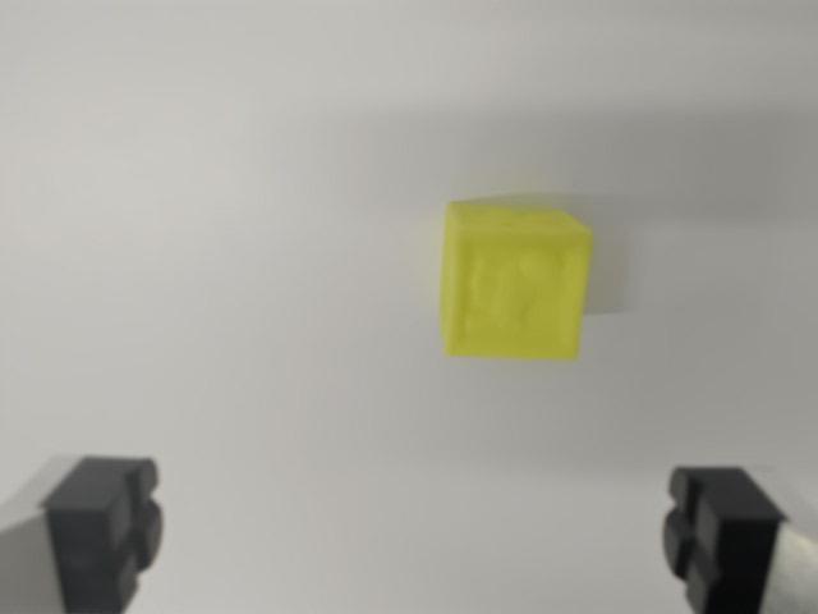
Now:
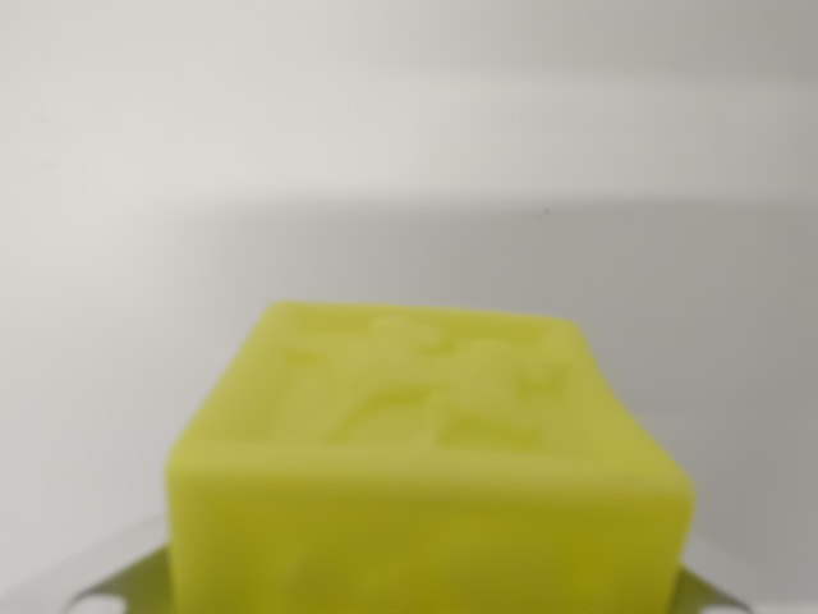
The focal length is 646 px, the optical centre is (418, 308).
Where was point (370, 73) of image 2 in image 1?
[472, 105]
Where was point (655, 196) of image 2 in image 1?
[638, 173]
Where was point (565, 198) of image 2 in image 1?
[585, 175]
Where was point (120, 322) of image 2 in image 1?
[320, 256]
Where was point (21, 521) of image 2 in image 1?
[250, 384]
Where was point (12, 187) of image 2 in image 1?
[262, 176]
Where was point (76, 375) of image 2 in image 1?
[291, 289]
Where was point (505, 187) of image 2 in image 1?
[550, 169]
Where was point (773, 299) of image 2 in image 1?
[710, 233]
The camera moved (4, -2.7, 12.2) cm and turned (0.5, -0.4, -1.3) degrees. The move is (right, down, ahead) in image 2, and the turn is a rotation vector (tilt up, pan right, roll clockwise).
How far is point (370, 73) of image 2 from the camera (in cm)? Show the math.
In image 1: (472, 105)
Lens distortion: small
Corrected for the turn = (472, 105) rotated by (-0.5, 0.4, 1.3) degrees = (481, 112)
Disparity in x = 481 − 370 = 111 px
Pixels from centre = 481 − 418 = 63 px
Depth = (focal length × move right − pixels from centre × move ahead) ÷ disparity = (646 × 4 − 63 × 12.2) ÷ 111 = (2584 − 768.6) ÷ 111 = 1815.4 ÷ 111 = 16.4 cm
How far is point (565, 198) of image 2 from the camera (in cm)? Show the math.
In image 1: (585, 175)
Lens distortion: small
Corrected for the turn = (585, 175) rotated by (-0.5, 0.4, 1.3) degrees = (592, 184)
Disparity in x = 592 − 565 = 27 px
Pixels from centre = 592 − 418 = 174 px
Depth = (focal length × move right − pixels from centre × move ahead) ÷ disparity = (646 × 4 − 174 × 12.2) ÷ 27 = (2584 − 2122.8) ÷ 27 = 461.2 ÷ 27 = 17.1 cm
